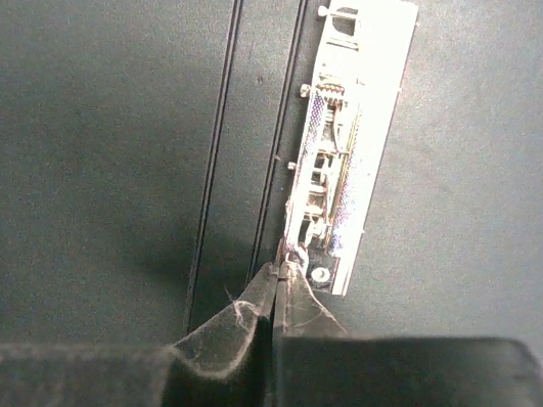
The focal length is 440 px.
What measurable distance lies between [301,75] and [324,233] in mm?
52

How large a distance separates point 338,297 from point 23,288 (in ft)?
0.361

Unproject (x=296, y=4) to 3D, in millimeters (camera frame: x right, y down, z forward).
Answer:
(8, -61, 137)

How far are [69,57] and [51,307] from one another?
0.276 feet

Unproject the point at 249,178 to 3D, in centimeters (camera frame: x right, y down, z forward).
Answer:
(-0.7, -0.8, 14.9)

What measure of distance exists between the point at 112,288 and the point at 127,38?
8.3 cm

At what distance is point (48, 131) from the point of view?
0.145m

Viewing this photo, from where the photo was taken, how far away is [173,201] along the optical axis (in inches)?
5.94

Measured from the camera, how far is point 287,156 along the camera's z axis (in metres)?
0.147

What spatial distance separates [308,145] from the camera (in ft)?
0.463

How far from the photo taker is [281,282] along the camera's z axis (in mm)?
120

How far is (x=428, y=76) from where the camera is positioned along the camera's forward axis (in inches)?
5.64

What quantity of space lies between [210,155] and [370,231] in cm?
6.1

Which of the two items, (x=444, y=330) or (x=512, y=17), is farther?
(x=444, y=330)

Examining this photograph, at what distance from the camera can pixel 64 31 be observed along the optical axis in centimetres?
13.8

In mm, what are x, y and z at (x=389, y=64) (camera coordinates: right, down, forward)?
(38, -44, 141)

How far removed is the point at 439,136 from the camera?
0.484ft

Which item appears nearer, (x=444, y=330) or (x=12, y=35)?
(x=12, y=35)

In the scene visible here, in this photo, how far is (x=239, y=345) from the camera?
7.9cm

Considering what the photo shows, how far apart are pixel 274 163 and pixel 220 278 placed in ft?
0.148
